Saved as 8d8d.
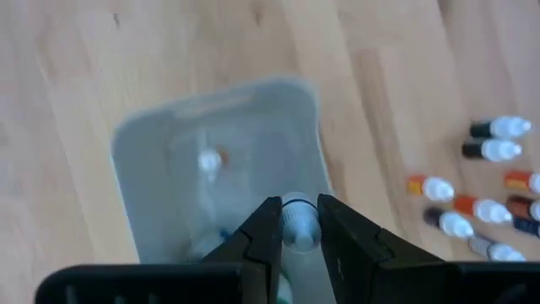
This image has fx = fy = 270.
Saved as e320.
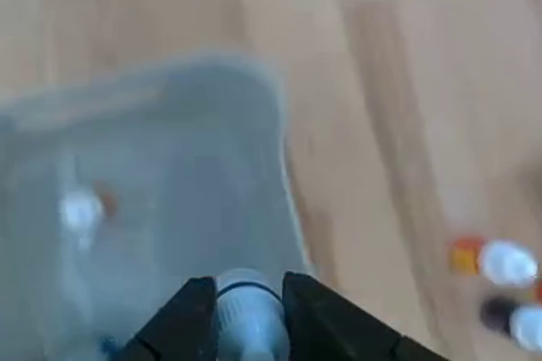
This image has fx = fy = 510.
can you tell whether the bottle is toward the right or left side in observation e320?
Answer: Right
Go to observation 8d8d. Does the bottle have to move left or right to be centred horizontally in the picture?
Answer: Left
